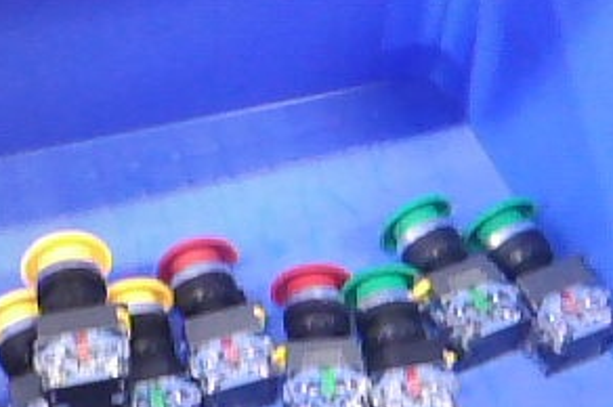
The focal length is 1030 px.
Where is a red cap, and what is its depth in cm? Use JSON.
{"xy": [206, 248], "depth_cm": 46.5}
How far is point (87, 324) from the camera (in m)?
0.406
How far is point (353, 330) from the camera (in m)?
0.454
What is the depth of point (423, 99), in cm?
56.6
